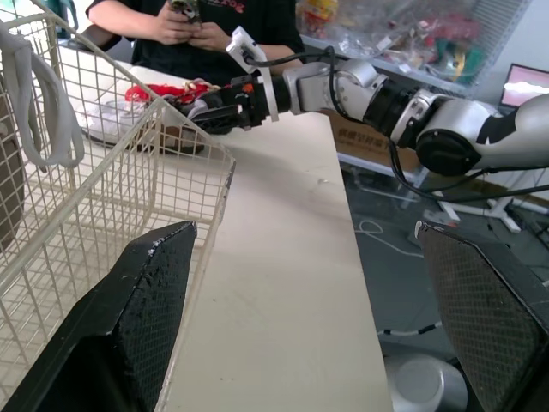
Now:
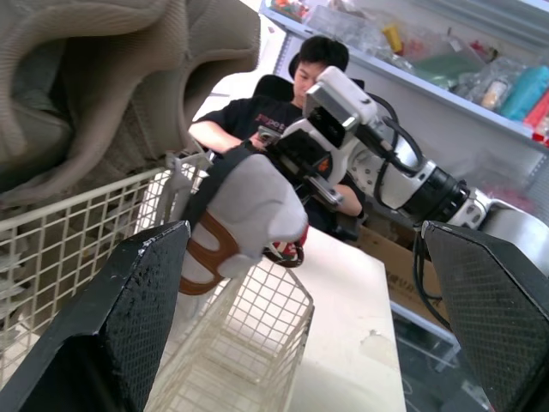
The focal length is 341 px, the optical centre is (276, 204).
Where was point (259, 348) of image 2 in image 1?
[206, 218]
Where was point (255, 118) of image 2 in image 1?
out of view
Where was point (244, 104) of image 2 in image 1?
out of view
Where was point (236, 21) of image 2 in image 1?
out of view
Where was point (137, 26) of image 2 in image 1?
out of view
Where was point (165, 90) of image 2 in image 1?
out of view
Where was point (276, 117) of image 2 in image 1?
out of view
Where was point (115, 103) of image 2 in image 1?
out of view
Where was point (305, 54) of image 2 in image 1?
out of view
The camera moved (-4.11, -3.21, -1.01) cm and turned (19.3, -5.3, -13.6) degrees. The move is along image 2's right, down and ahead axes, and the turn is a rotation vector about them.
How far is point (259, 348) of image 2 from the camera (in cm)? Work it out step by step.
In image 1: (206, 218)
Lens distortion: small
With the camera's turn undone = (206, 218) rotated by (-19.3, 5.3, 13.6) degrees = (219, 322)
Shift in x = 219 − 259 = -40 px
Pixels from centre = 219 − 276 = -57 px
Depth = (focal length × move right − pixels from centre × move ahead) ÷ shift = (341 × (-4.11) − (-57) × (-1.01)) ÷ (-40) = (-1401.51 − 57.57) ÷ (-40) = -1459.08 ÷ (-40) = 36.5 cm
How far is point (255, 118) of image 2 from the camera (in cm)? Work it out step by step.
In image 1: out of view, so can't triangulate
Depth by eye ≈ 118.7 cm
